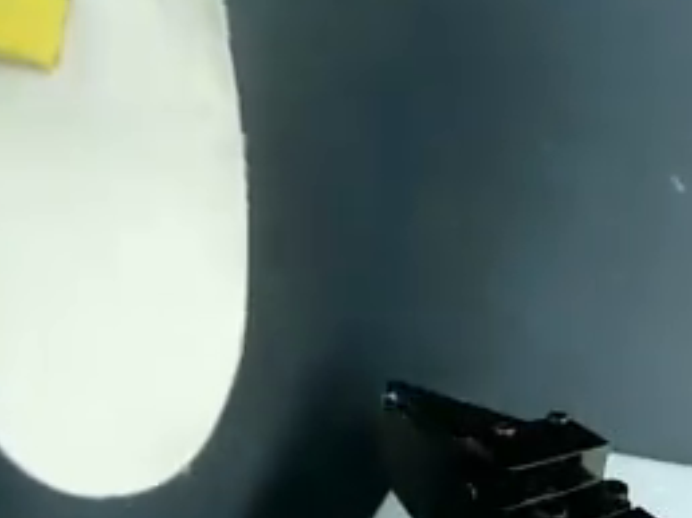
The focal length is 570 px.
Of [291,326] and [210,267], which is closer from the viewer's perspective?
[210,267]

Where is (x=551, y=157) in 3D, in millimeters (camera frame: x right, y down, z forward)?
(125, -55, 320)

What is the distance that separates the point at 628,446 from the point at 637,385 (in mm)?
54

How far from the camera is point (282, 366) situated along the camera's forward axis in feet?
1.10

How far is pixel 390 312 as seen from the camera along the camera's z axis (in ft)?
1.09

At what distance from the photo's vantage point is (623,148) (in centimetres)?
32.4

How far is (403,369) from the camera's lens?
344 millimetres

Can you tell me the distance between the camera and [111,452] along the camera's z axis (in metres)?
0.13

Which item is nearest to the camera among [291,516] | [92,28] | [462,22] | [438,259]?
[92,28]

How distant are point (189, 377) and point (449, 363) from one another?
23.3 centimetres

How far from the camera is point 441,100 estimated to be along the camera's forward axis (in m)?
0.30

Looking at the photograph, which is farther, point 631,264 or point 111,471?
point 631,264

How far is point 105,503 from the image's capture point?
1.168 ft

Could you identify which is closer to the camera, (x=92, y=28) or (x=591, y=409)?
(x=92, y=28)

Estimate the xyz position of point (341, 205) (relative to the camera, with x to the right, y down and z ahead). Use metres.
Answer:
(-0.002, -0.029, 0.313)

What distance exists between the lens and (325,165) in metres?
0.31

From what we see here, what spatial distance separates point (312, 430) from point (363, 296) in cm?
9.3

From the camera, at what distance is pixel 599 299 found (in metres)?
0.35

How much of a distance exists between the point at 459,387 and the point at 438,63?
193 millimetres

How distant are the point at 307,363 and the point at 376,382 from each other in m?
0.04

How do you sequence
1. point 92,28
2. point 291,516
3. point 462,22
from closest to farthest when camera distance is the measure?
point 92,28
point 462,22
point 291,516

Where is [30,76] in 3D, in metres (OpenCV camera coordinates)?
(-0.074, -0.044, 0.116)

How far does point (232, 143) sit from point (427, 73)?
0.630 feet
